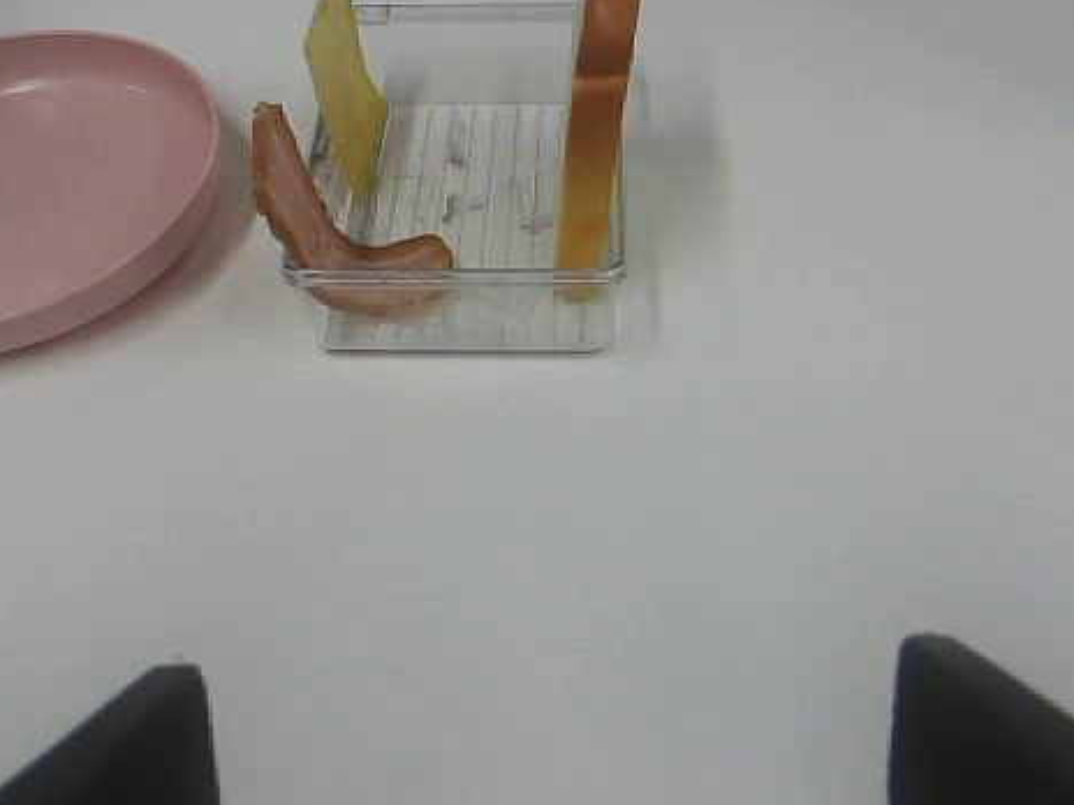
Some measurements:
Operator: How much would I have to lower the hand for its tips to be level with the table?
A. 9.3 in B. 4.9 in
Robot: A
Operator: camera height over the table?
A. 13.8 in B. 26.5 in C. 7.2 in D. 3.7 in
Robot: A
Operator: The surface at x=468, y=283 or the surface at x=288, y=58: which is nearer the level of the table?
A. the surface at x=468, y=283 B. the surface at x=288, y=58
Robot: B
